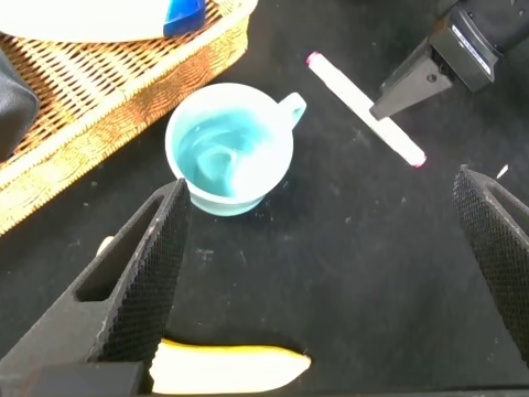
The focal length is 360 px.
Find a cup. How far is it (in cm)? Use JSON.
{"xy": [229, 126], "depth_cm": 28.3}
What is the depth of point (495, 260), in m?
0.097
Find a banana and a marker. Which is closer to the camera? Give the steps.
Banana: at (193, 369), depth ≈ 25.1 cm
Marker: at (330, 75), depth ≈ 35.2 cm
Compare the depths: 25.1 < 35.2
Answer: banana
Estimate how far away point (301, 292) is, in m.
0.306
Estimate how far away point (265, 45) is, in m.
0.348
